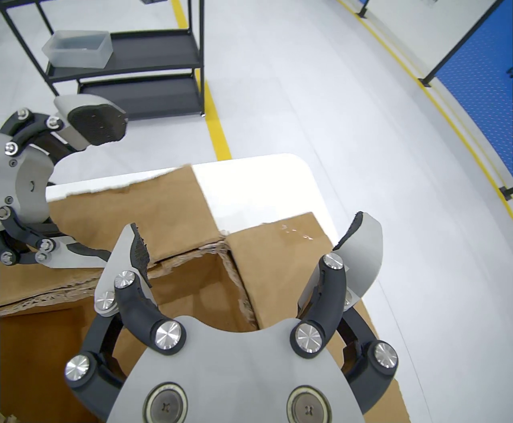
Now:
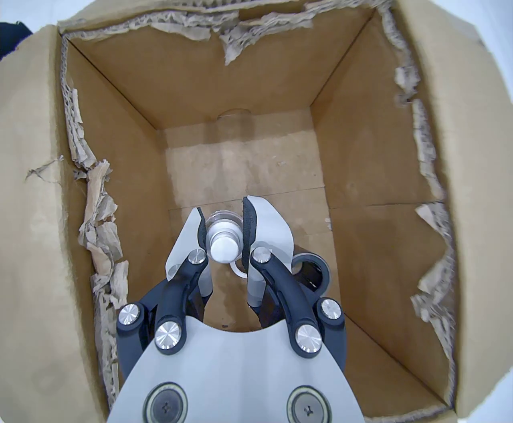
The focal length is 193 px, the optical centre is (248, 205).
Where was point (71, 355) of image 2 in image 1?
out of view
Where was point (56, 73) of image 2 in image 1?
out of view
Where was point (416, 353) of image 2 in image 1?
out of view
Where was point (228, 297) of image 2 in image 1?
out of view
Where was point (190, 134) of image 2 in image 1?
hidden
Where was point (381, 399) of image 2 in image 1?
out of view
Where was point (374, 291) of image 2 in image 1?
out of view
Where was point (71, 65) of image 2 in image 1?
out of view
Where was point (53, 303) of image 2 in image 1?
out of view
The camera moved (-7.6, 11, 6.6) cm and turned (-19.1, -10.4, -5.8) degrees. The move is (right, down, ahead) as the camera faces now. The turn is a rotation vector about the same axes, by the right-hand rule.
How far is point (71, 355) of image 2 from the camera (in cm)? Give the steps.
In image 1: out of view, so can't triangulate
Estimated depth: about 10.2 cm
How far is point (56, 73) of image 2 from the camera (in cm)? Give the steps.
In image 1: out of view, so can't triangulate
Estimated depth: about 11.0 cm
